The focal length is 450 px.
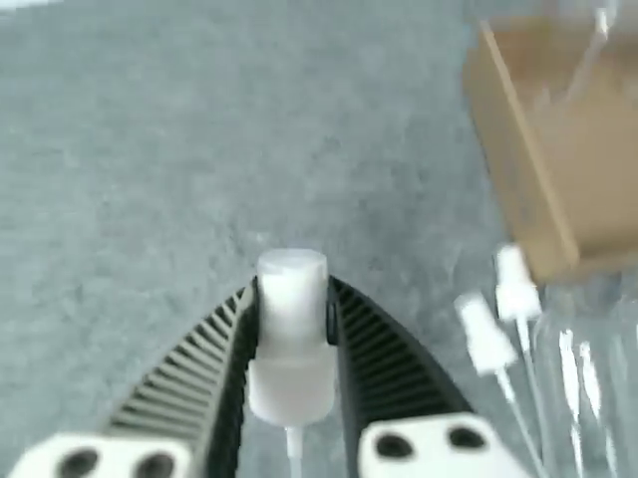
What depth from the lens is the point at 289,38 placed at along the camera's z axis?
370mm

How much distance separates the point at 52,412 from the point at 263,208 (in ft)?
0.58

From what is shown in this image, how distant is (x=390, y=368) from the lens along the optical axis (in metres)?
0.10

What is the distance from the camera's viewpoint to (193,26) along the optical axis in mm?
380

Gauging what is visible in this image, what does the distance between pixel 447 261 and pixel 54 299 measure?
0.25 m

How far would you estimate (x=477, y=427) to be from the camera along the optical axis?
7.7 cm

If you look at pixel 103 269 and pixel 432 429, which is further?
pixel 103 269

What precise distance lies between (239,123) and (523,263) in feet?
0.72

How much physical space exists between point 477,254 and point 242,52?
242mm

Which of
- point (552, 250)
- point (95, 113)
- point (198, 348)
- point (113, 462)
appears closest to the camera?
point (113, 462)

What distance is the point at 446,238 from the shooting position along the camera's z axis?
0.29m

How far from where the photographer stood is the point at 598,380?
257mm

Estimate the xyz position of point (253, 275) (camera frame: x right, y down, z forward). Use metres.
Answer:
(-0.041, 0.022, 0.291)

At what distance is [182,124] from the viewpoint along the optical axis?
0.34 m

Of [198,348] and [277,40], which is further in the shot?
[277,40]

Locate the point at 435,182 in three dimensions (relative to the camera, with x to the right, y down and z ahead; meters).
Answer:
(0.082, -0.040, 0.312)

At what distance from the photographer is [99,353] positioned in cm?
27.5
